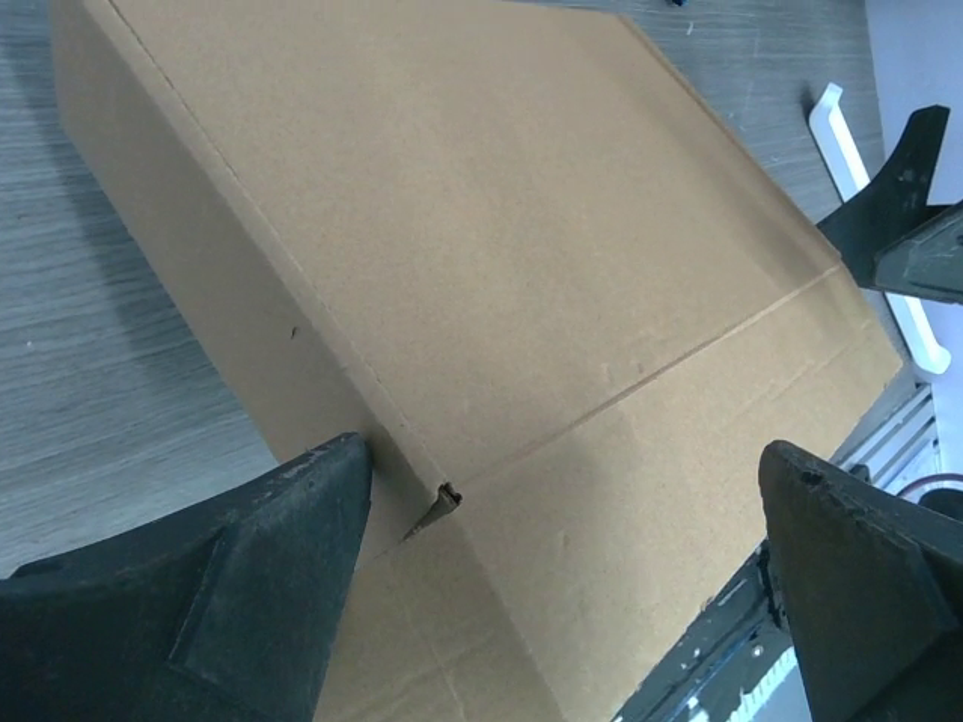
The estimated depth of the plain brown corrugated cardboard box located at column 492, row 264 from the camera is 188 mm.
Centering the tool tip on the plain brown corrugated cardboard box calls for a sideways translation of 21 mm to the left.
